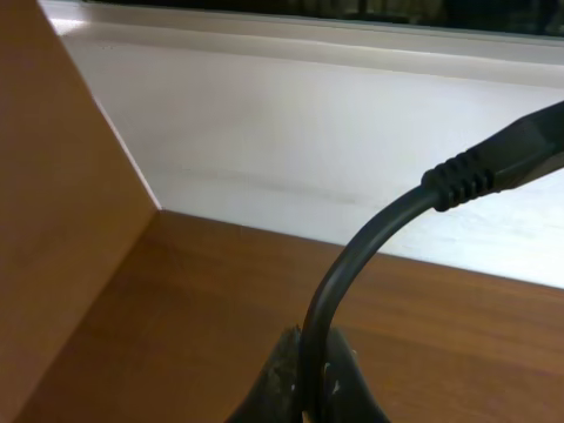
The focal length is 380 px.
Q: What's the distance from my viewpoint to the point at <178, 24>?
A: 49.4 centimetres
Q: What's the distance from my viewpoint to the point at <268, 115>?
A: 54.4 centimetres
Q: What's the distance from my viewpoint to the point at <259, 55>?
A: 47.8 centimetres
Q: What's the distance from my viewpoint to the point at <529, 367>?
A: 53.3 centimetres
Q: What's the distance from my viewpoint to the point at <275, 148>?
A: 58.9 centimetres
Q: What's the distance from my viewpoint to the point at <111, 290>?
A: 71.0 centimetres
